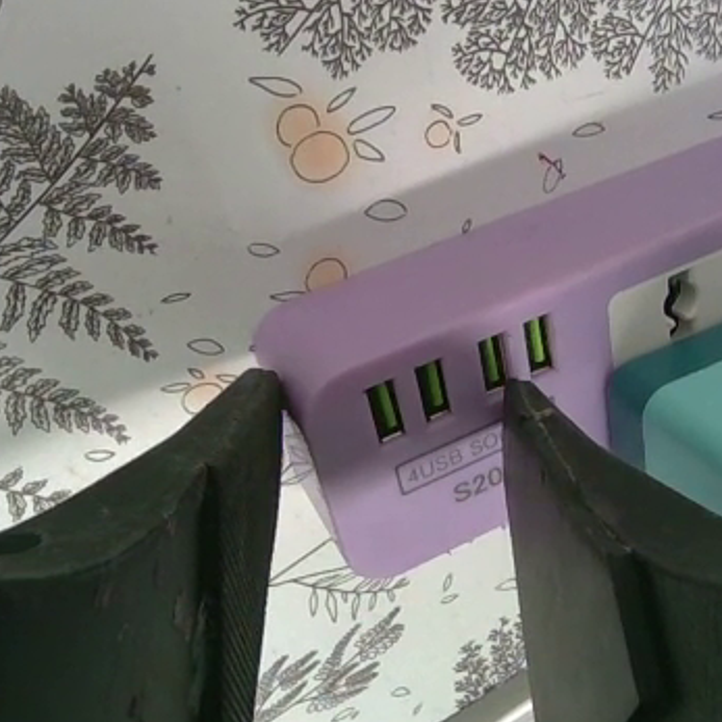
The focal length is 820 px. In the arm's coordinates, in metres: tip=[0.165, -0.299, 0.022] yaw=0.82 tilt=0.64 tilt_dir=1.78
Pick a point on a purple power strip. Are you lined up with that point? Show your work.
Purple power strip: at (400, 500)
Going straight down, the gripper lands at: (388, 391)
Gap right in the picture ≈ -0.001 m
Gap up in the picture ≈ -0.018 m
Picture right, in the arm's axes = (cos(yaw), sin(yaw)) = (cos(0.82), sin(0.82)) = (0.682, 0.731)
Picture up, in the arm's axes = (-sin(yaw), cos(yaw)) = (-0.731, 0.682)
Move = gap right · picture right + gap up · picture up = -0.001 · (0.682, 0.731) + (-0.018) · (-0.731, 0.682) = (0.012, -0.013) m
New position = tip + move = (0.165, -0.299) + (0.012, -0.013) = (0.177, -0.312) m
Distance to move = √(0.012² + (-0.013)²) = 0.018 m
Lined up (within 0.02 m)? 0.018 < 0.02, so yes
